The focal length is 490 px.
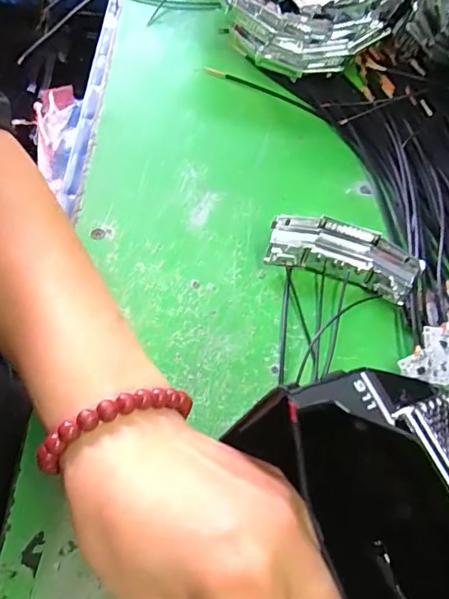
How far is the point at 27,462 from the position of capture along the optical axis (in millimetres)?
265

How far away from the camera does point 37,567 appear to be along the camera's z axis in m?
0.244

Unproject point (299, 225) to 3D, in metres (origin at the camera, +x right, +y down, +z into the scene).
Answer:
(0.051, -0.049, 0.334)

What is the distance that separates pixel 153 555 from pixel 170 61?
40.8 centimetres

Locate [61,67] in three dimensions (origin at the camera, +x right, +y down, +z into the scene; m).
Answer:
(-0.269, -0.381, 0.831)

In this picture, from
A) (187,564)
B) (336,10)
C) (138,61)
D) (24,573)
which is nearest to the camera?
(187,564)

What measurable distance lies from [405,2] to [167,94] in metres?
0.206

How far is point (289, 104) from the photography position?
42.6cm

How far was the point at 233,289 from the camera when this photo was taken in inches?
13.06

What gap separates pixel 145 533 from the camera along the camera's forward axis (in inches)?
6.28

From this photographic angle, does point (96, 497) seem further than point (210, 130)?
No

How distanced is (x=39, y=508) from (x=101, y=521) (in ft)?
0.373

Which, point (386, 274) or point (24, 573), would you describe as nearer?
point (24, 573)

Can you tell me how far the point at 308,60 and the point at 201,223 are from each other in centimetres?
18.1

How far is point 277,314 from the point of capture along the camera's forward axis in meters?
0.322

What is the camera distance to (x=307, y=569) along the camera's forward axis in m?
0.166

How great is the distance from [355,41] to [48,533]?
1.389 feet

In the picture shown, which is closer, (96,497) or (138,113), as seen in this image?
(96,497)

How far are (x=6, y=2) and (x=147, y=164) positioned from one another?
2.328ft

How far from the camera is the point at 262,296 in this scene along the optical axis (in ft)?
1.080

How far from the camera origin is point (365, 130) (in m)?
0.407

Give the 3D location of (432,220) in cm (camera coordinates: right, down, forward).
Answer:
(15.2, -5.8, 36.4)

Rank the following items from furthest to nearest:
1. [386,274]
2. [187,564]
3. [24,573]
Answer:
[386,274]
[24,573]
[187,564]
